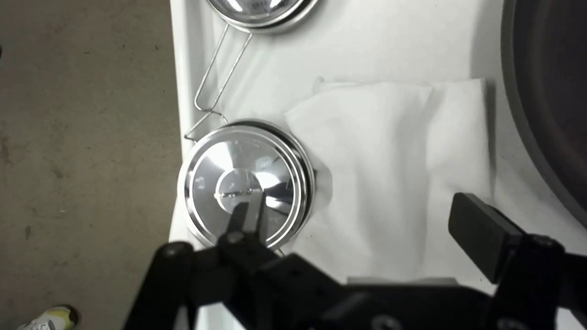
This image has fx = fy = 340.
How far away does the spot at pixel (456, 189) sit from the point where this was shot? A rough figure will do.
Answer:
10 inches
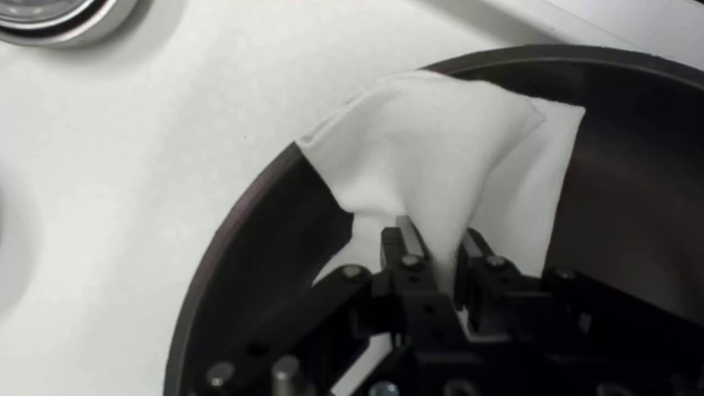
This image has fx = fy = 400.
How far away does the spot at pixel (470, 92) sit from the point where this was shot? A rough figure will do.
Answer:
6 inches
